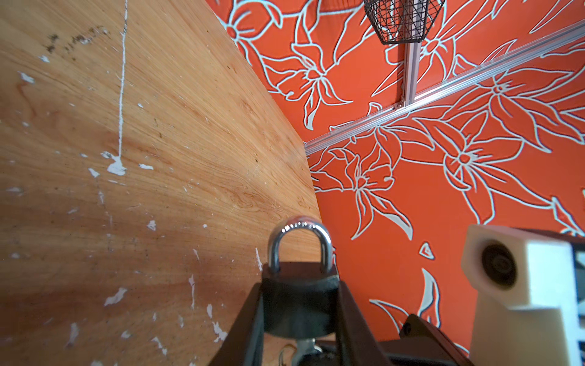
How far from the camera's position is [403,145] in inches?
27.29

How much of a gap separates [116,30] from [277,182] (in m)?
0.286

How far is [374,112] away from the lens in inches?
29.48

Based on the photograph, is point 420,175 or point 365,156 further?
point 365,156

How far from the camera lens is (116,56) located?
168 mm

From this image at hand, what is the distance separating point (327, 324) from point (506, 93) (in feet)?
2.873

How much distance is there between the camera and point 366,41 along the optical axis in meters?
0.522

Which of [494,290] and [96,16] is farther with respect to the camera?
[96,16]

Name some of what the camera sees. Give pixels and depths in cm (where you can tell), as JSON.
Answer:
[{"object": "shackle", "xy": [299, 241]}, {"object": "padlock", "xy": [299, 304], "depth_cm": 7.8}, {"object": "key", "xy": [305, 347], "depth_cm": 6.2}]

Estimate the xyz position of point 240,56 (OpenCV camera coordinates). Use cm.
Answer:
(-12.3, -24.3, 44.6)

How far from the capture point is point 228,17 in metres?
0.420

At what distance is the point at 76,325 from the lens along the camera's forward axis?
100 mm

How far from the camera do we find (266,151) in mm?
401

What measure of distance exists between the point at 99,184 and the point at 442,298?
69.2cm

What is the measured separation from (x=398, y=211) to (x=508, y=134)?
14.27 inches

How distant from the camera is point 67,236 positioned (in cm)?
10.7

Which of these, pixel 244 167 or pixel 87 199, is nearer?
pixel 87 199

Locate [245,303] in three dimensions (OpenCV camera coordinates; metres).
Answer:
(-0.020, 0.045, 0.078)
